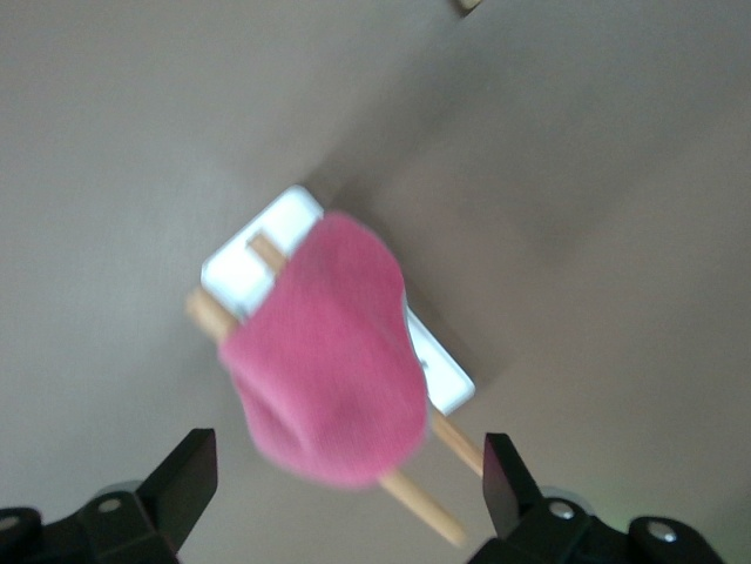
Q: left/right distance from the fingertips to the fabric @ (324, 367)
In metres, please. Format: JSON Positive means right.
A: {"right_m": -0.019}
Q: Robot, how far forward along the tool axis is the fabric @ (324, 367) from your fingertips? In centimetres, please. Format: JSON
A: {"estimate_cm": 8.2}
